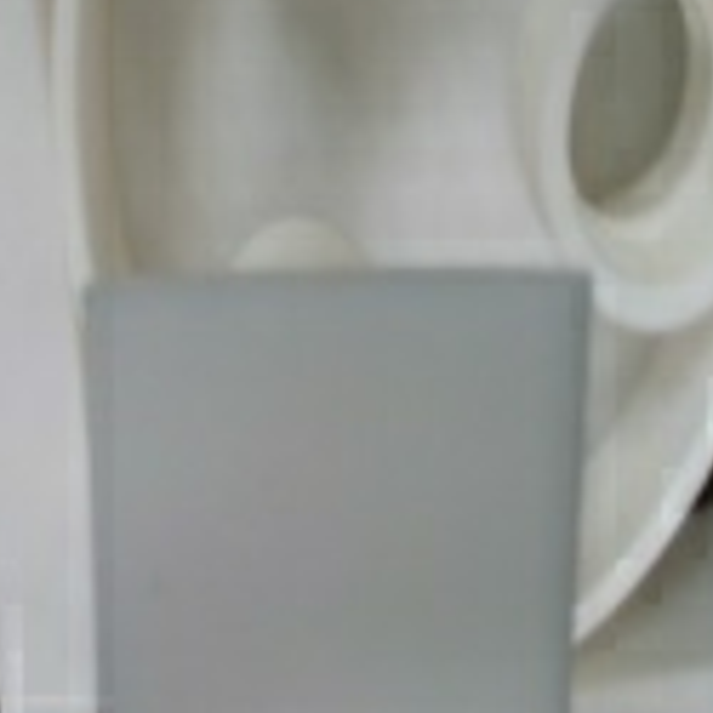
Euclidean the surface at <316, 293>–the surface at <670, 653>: 9.7 centimetres
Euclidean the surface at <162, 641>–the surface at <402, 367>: 2.3 centimetres
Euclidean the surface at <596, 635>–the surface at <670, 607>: 1.3 centimetres
